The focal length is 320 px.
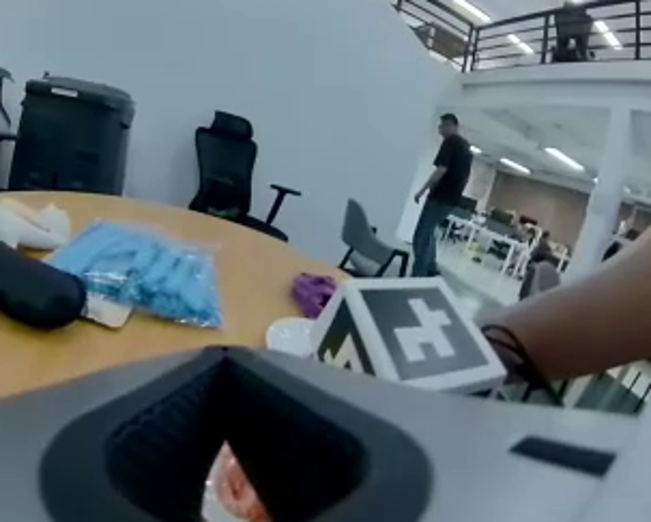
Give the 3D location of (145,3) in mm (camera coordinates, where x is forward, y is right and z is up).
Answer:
(1434, -1081, 1654)

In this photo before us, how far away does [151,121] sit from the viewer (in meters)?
1.783

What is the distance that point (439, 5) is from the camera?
3.513 m

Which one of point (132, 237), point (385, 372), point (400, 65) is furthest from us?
point (400, 65)

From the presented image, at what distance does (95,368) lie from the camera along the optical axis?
0.907 feet

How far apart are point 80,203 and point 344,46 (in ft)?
7.756

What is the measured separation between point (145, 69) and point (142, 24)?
315mm

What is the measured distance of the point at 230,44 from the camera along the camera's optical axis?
1821 mm

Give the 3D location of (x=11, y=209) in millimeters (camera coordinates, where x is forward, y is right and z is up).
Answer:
(316, -434, 52)

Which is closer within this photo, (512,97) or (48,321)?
(48,321)

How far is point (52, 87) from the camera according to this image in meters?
0.962

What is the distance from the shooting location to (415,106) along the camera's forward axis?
277.3 centimetres

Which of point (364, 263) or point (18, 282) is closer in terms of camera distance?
point (18, 282)

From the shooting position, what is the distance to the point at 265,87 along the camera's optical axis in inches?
81.26

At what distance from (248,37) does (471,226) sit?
5257mm

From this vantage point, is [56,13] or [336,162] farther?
[336,162]

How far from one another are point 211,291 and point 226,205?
1.691m

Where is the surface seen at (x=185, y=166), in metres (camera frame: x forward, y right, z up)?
(2.019, -0.946, 0.639)

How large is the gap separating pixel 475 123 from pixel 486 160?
1631 mm

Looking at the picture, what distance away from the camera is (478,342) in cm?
16.1

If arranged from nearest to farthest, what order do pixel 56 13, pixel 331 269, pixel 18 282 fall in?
pixel 18 282
pixel 331 269
pixel 56 13

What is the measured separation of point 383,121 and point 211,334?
2.661m

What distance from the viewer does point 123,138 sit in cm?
137.5
